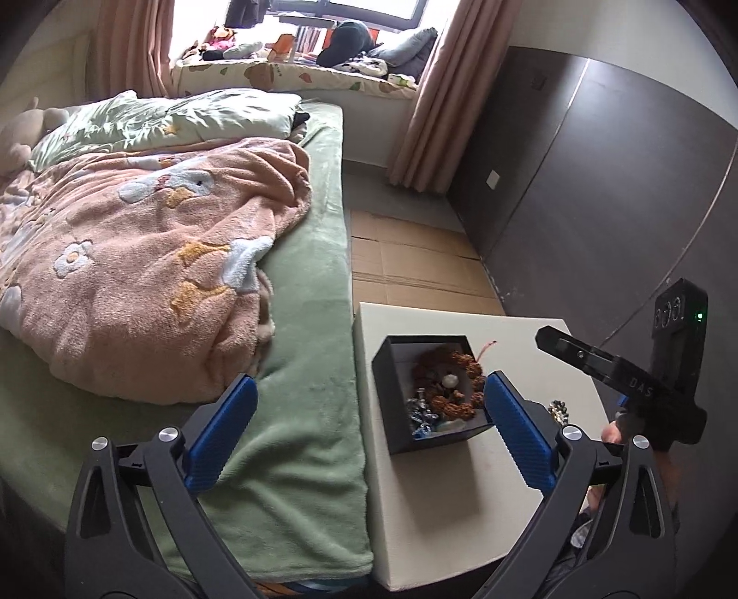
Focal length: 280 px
1. Find the distance between the point at (541, 298) and the camera.
~0.986 metres.
2. If I drew a straight line from the point at (314, 396) to the point at (292, 445), how long would it be?
~0.063 metres.
3. Estimate the camera's range to the point at (314, 396).
~0.296 metres.
4. Find the distance between the point at (292, 445) and the camera.
~0.247 metres.
5. What distance is the point at (285, 294) from the camera at?
~0.382 metres.
6. Depth estimate for the point at (427, 349), please.
~0.332 metres.
7. the camera and the point at (388, 114) more than 0.98 metres apart? Yes or no?
Yes.
